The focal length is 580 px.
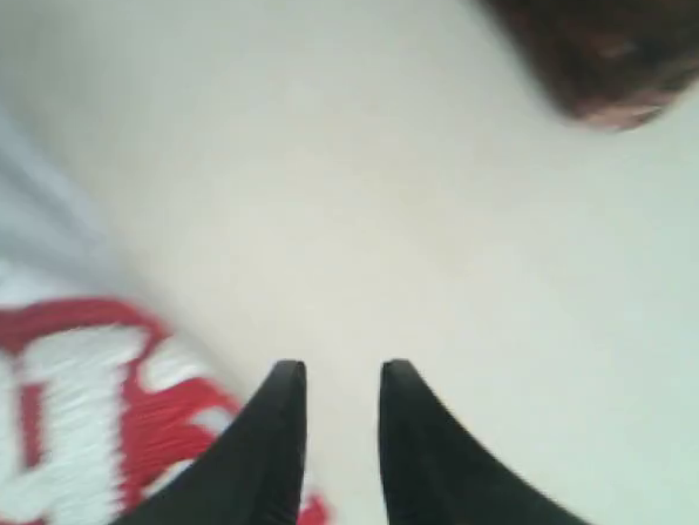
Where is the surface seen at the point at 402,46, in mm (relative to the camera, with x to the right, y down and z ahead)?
(23, -92, 243)

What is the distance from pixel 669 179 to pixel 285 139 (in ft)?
0.568

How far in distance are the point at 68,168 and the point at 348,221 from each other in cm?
10.3

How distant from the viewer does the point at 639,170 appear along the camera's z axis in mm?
260

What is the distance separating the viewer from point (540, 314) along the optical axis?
0.764 feet

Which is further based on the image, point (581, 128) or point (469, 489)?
point (581, 128)

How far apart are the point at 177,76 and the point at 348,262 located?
97mm

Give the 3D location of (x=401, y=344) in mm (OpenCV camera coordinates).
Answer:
(19, 31, 217)

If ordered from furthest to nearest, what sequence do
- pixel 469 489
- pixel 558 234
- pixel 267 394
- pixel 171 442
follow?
1. pixel 558 234
2. pixel 171 442
3. pixel 267 394
4. pixel 469 489

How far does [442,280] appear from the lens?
0.226 m

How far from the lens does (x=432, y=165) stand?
236 millimetres

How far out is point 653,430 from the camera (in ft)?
0.774

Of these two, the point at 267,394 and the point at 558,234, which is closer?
the point at 267,394

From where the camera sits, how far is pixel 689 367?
0.813 feet

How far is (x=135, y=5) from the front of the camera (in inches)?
8.75

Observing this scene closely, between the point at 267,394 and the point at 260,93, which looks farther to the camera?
the point at 260,93

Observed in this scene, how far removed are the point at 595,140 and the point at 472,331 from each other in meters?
0.107

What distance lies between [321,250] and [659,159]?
6.41 inches

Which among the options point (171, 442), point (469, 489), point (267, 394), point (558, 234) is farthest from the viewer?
point (558, 234)

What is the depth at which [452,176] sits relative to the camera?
0.237 m

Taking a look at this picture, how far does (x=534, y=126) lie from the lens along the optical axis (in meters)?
0.252

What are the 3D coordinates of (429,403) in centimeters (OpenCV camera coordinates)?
(1.3, 2.3, 9.7)

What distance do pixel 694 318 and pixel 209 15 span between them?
9.40 inches
